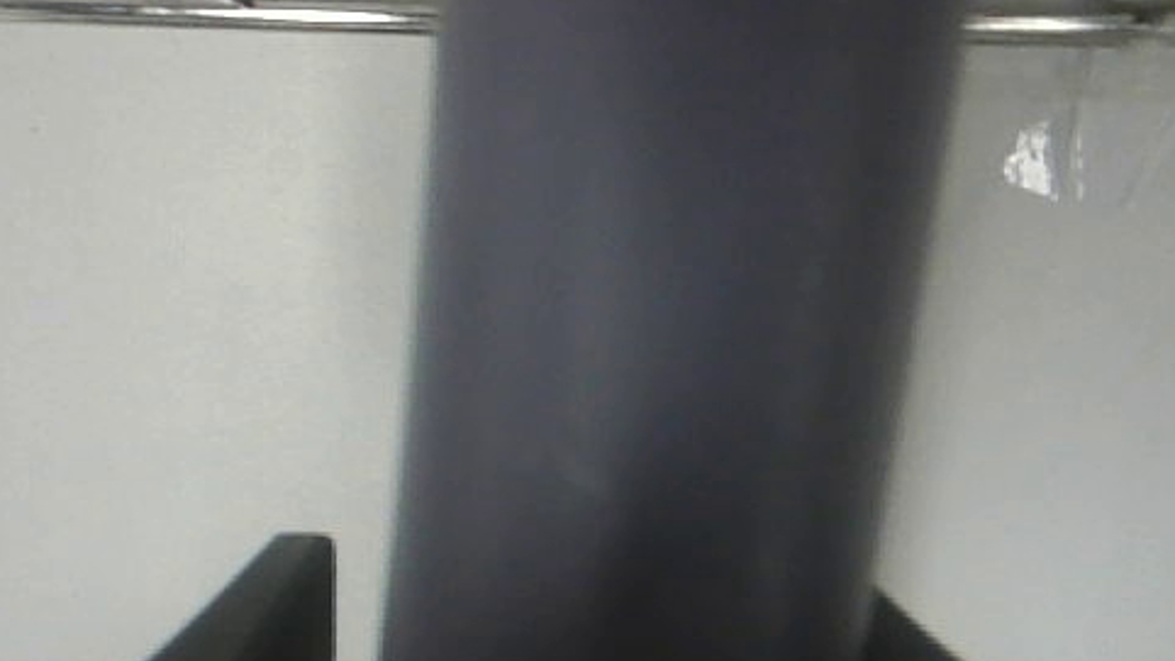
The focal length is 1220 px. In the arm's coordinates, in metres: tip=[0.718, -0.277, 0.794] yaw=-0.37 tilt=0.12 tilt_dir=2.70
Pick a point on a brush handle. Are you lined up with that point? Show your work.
Brush handle: at (683, 369)
Spot straight below the gripper: (538, 618)
Error right in the image ~ 0.012 m
Error up in the image ~ 0.035 m
Image right, in the arm's axes = (cos(yaw), sin(yaw)) = (cos(-0.37), sin(-0.37)) = (0.932, -0.362)
Image up, in the arm's axes = (-sin(yaw), cos(yaw)) = (0.362, 0.932)
Move = error right * image right + error up * image up = 0.012 * (0.932, -0.362) + 0.035 * (0.362, 0.932) = (0.024, 0.028) m
New position = tip + move = (0.718, -0.277) + (0.024, 0.028) = (0.742, -0.249) m
Length of the move = sqrt(0.024**2 + 0.028**2) = 0.037 m
Lined up (within 0.02 m)? 0.037 >= 0.02, so no
